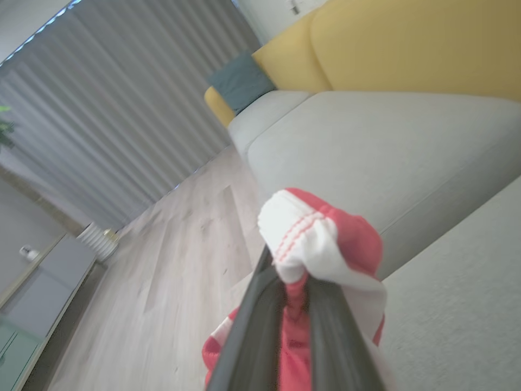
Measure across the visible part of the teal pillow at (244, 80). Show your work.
True size ≈ 42.9 cm
Opposite edges: (223, 97), (260, 69)
Size in pixels = √((260 − 223)² + (97 − 69)²) = 46 px
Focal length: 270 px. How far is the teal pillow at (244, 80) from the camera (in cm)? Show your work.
Depth = focal length × true size / size in pixels = 270 × 42.9 / 46 = 251.8 cm
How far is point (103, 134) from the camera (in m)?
2.999
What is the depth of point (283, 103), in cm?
162.8
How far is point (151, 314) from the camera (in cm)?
142.6
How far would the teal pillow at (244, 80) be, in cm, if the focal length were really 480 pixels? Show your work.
Depth = focal length × true size / size in pixels = 480 × 42.9 / 46 = 447.7 cm
